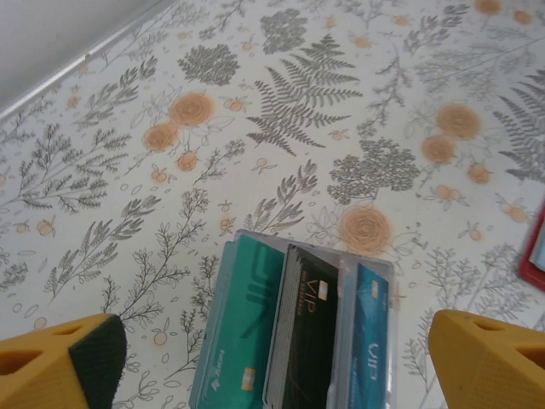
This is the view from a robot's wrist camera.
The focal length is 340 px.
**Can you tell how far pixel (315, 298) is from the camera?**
Approx. 20.1 cm.

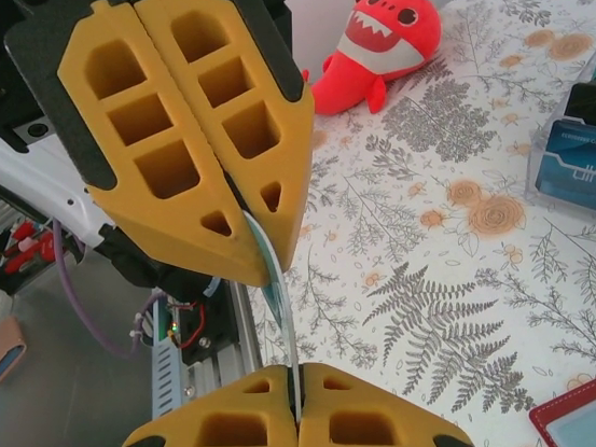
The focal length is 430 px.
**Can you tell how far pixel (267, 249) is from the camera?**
Approx. 8.8 cm.

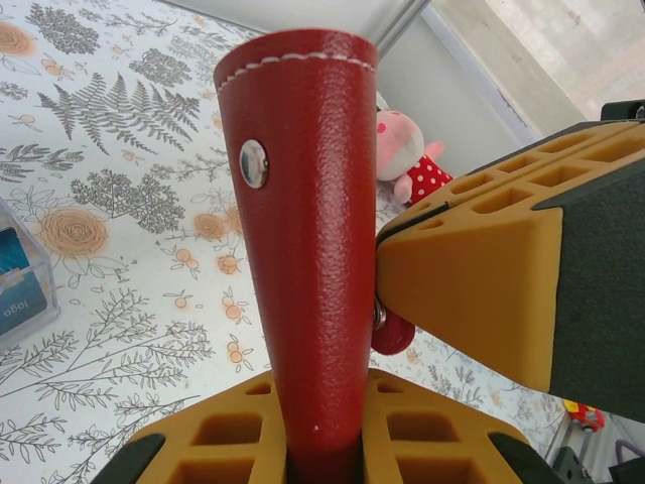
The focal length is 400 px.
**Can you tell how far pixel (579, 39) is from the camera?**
Approx. 65.2 cm.

